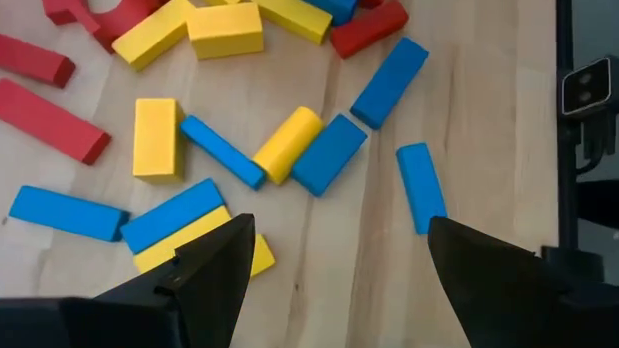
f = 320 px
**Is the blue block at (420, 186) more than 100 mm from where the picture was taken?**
Yes

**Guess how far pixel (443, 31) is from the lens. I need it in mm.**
Approximately 327 mm

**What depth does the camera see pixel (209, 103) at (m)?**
Approximately 0.283 m

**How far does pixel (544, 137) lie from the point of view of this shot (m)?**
Approximately 0.314 m

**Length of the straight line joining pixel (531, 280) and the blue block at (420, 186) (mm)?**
Approximately 216 mm

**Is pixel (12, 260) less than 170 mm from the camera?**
No

